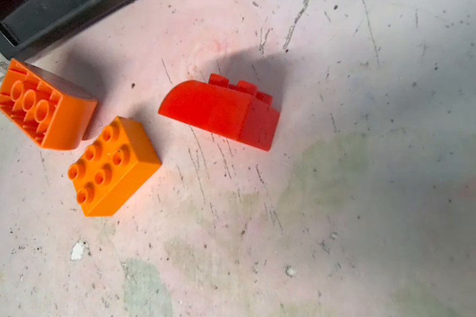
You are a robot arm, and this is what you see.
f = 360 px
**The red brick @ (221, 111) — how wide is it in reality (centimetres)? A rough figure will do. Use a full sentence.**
The red brick @ (221, 111) is approximately 2 centimetres in width.

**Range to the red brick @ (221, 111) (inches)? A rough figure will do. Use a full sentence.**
Relative to the camera, the red brick @ (221, 111) sits at a depth of 6 inches.

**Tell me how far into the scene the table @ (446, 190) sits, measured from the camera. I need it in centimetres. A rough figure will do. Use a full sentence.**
Looking through the camera, the table @ (446, 190) is about 14 centimetres away.

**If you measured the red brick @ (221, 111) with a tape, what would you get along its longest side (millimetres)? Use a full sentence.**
The maximum extent of the red brick @ (221, 111) is roughly 53 millimetres.

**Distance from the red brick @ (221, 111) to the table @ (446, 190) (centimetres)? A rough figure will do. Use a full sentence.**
The 3D distance between the table @ (446, 190) and the red brick @ (221, 111) comes to 9 centimetres.

